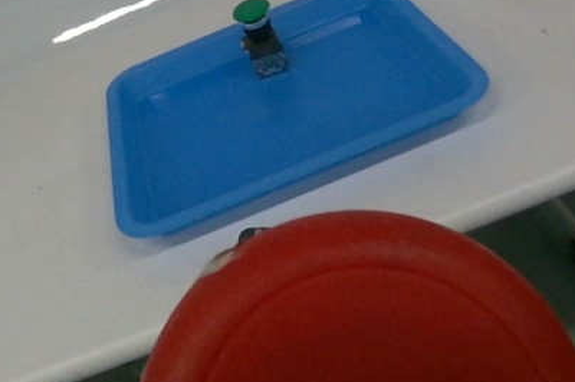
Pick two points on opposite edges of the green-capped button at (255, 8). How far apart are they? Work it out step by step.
Real span ≈ 3.5 cm
Endpoints: (236, 18), (268, 2)
Span in the image = √((268 − 236)² + (18 − 2)²) = 36 px
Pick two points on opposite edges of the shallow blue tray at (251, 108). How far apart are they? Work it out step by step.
Real span ≈ 32.0 cm
Endpoints: (112, 166), (440, 31)
Span in the image = √((440 − 112)² + (166 − 31)²) = 355 px
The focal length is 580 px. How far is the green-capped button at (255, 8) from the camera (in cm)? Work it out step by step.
Distance = focal length × real span ÷ span in the image = 580 × 3.5 ÷ 36 = 56.4 cm
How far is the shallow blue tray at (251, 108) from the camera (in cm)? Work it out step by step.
Distance = focal length × real span ÷ span in the image = 580 × 32.0 ÷ 355 = 52.3 cm
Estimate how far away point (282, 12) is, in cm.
62.7
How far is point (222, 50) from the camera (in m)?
0.631
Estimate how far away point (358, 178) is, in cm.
46.2
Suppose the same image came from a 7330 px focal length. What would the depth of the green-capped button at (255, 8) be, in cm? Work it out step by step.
Distance = focal length × real span ÷ span in the image = 7330 × 3.5 ÷ 36 = 712.6 cm
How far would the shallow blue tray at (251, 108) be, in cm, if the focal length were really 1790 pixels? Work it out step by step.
Distance = focal length × real span ÷ span in the image = 1790 × 32.0 ÷ 355 = 161.4 cm
